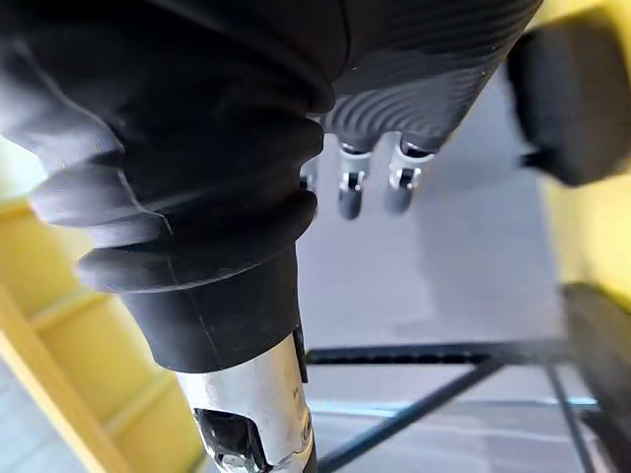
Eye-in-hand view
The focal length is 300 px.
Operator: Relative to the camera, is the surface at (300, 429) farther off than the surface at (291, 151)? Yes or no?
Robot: yes
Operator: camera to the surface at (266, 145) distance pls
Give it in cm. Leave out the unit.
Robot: 5.7
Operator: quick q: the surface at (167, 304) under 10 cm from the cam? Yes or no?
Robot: yes
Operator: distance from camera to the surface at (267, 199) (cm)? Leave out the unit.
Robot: 6.5
